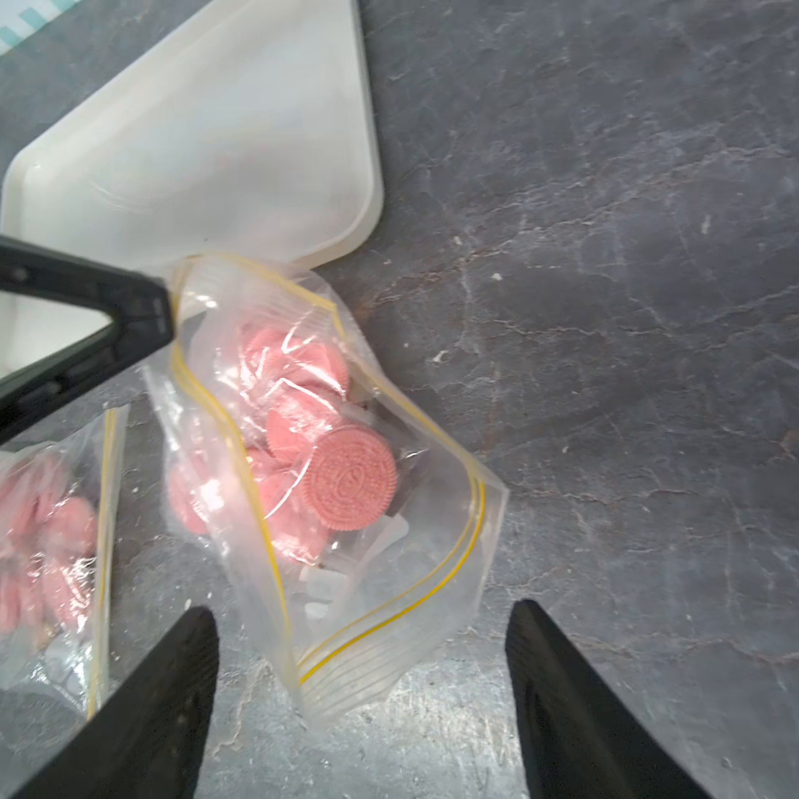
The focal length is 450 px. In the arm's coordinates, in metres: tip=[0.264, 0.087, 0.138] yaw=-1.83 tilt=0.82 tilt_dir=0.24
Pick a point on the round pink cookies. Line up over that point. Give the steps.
Round pink cookies: at (352, 487)
Where the gripper would land: (482, 570)
Offset right in the picture ≈ -0.033 m
Offset up in the picture ≈ 0.033 m
Picture right, in the arm's axes = (cos(yaw), sin(yaw)) = (cos(-1.83), sin(-1.83)) = (-0.256, -0.967)
Picture up, in the arm's axes = (-sin(yaw), cos(yaw)) = (0.967, -0.256)
Move = offset right * picture right + offset up * picture up = -0.033 * (-0.256, -0.967) + 0.033 * (0.967, -0.256) = (0.040, 0.023) m
Target = tip + move = (0.264, 0.087) + (0.040, 0.023) = (0.304, 0.110) m
Distance to move = sqrt(0.040^2 + 0.023^2) = 0.046 m
Lined up to begin with (within 0.02 m)? 0.046 >= 0.02, so no
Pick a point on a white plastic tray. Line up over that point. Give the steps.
White plastic tray: at (210, 140)
Where the gripper would land: (482, 570)
Offset right in the picture ≈ -0.193 m
Offset up in the picture ≈ 0.283 m
Picture right, in the arm's axes = (cos(yaw), sin(yaw)) = (cos(-1.83), sin(-1.83)) = (-0.256, -0.967)
Picture up, in the arm's axes = (-sin(yaw), cos(yaw)) = (0.967, -0.256)
Move = offset right * picture right + offset up * picture up = -0.193 * (-0.256, -0.967) + 0.283 * (0.967, -0.256) = (0.323, 0.114) m
Target = tip + move = (0.264, 0.087) + (0.323, 0.114) = (0.587, 0.201) m
Distance to move = sqrt(0.323^2 + 0.114^2) = 0.343 m
Lined up to begin with (within 0.02 m)? 0.343 >= 0.02, so no
